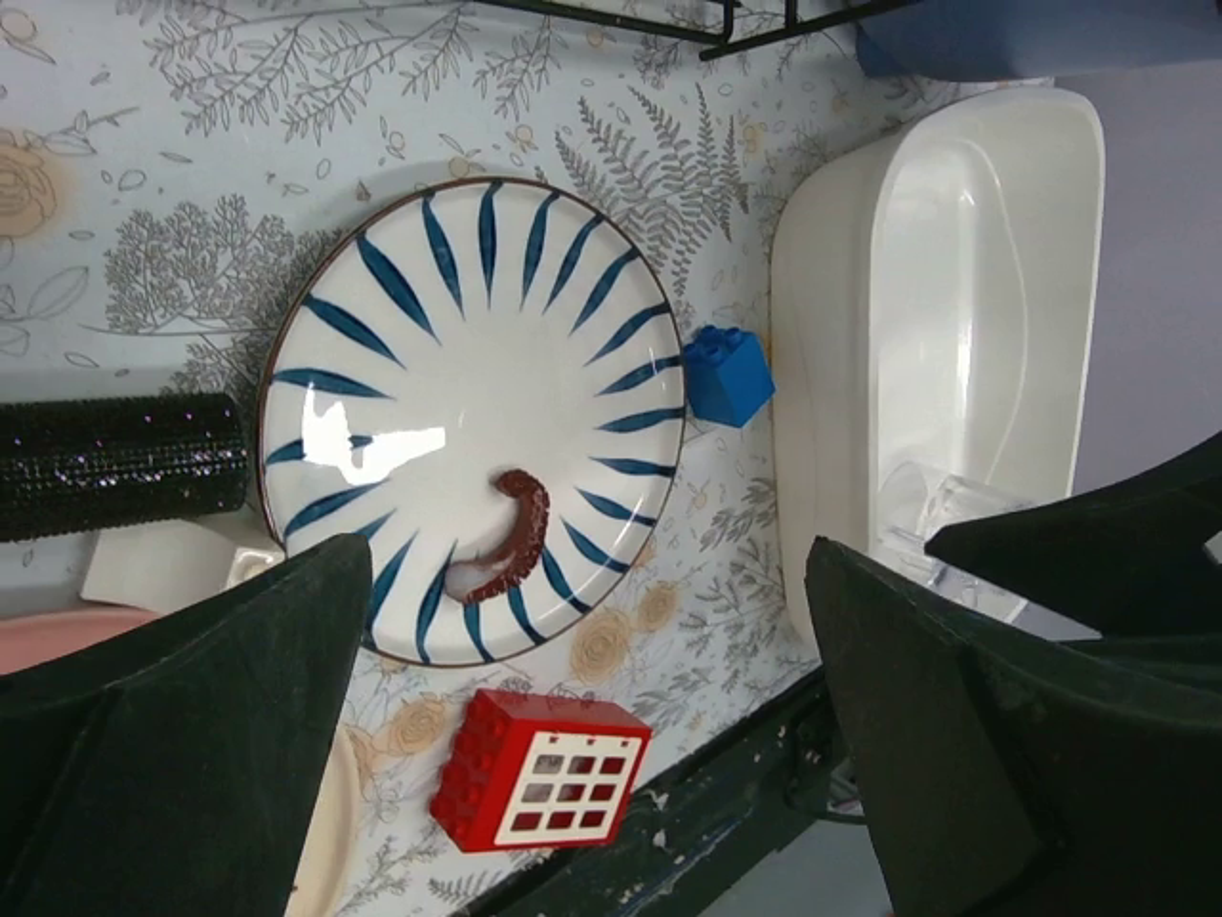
Q1. With only leftward moves allowed in the camera's view, which of the red block at (541, 772) or the blue block at (732, 386) should be moved to close the gap between them?
A1. the blue block

Q2. Would a block dropped immediately to the image-right of the blue block at (732, 386) crowd the space between the blue block at (732, 386) and the red block at (541, 772)?
A2. no

